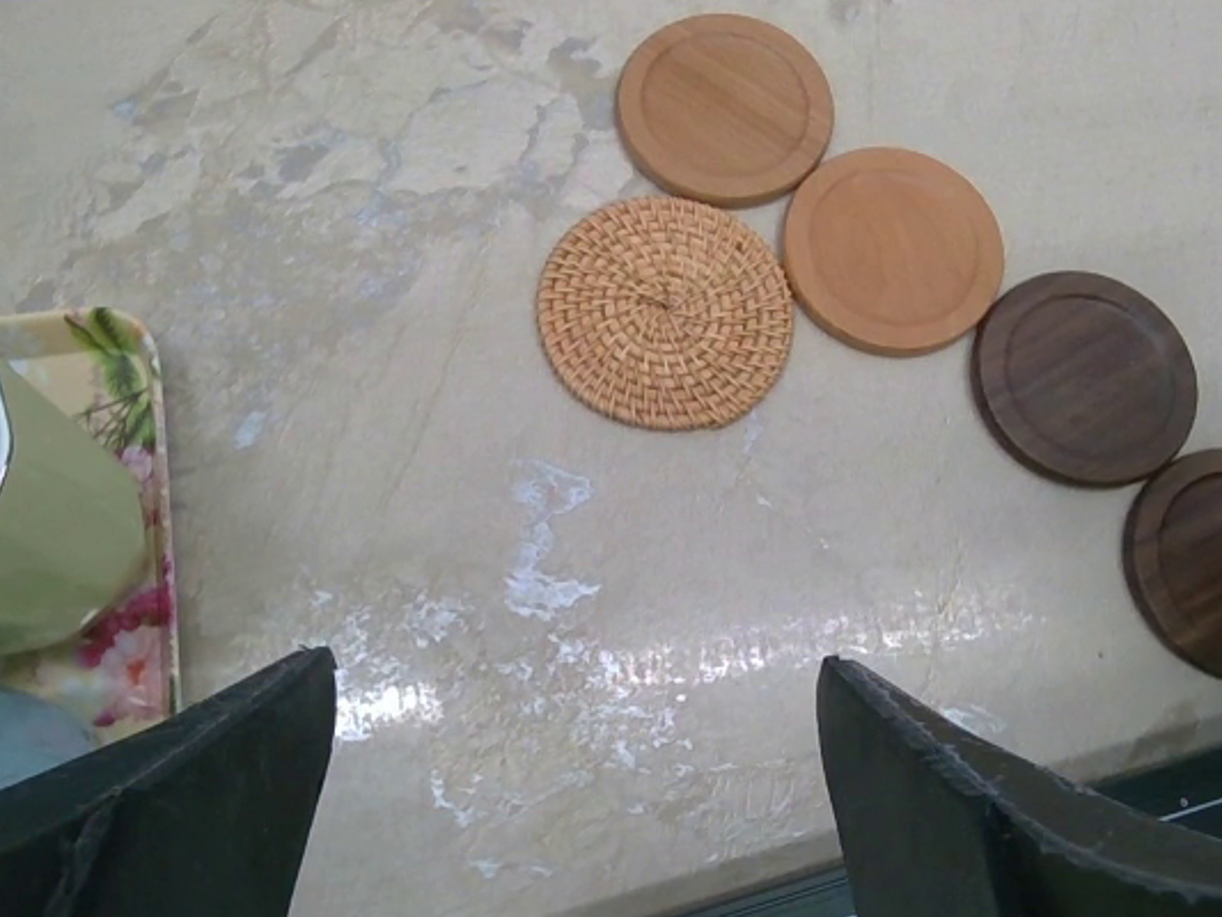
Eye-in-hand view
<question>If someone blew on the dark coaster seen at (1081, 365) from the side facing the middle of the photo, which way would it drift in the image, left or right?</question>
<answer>Right.</answer>
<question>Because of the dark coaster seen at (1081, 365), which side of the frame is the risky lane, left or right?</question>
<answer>Right.</answer>
